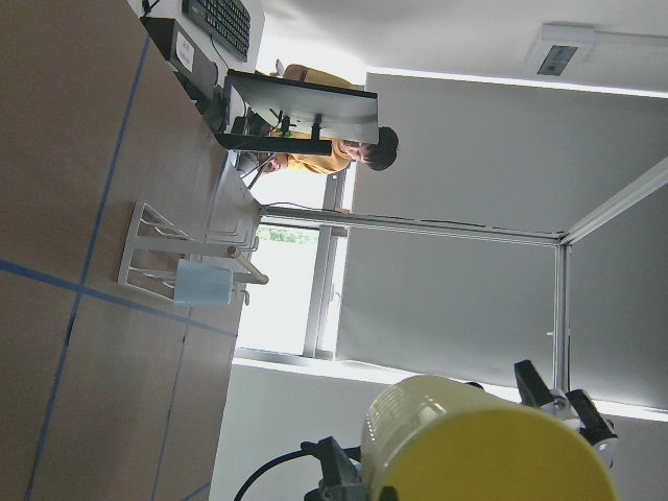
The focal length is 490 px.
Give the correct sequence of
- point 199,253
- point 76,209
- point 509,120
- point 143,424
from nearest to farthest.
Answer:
point 76,209, point 199,253, point 143,424, point 509,120

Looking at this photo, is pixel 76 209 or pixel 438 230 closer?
pixel 76 209

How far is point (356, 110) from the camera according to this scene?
3.591 feet

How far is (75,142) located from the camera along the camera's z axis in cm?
60.5

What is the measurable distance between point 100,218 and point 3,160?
188 millimetres

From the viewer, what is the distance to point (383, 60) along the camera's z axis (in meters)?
2.781

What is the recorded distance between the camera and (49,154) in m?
0.561

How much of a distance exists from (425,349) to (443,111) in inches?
53.16

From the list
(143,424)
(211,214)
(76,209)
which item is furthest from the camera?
(211,214)

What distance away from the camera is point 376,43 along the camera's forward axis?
264.0 centimetres

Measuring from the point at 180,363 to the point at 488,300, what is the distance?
1926 mm

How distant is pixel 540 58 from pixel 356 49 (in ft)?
3.178

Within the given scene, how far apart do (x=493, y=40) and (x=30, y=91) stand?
8.038 feet

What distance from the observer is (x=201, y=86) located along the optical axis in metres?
1.060

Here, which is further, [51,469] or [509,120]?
[509,120]

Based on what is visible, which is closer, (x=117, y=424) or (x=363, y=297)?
(x=117, y=424)

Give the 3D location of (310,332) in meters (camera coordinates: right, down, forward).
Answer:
(-0.139, 0.458, 2.808)

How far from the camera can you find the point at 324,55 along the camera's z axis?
2.823 m

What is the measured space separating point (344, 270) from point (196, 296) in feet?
6.416

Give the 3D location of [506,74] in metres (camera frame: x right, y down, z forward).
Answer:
(0.980, -1.017, 2.761)

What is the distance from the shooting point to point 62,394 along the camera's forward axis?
633 millimetres

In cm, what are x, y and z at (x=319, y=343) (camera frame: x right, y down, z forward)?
(-8.5, 52.4, 280.2)

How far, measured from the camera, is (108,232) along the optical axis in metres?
0.698
